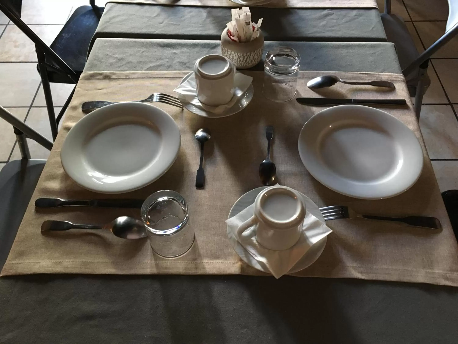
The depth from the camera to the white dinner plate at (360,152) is 89.1 centimeters.
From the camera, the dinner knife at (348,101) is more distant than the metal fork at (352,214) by 18.4 centimeters.
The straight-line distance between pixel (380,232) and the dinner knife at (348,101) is 30.9 centimeters.
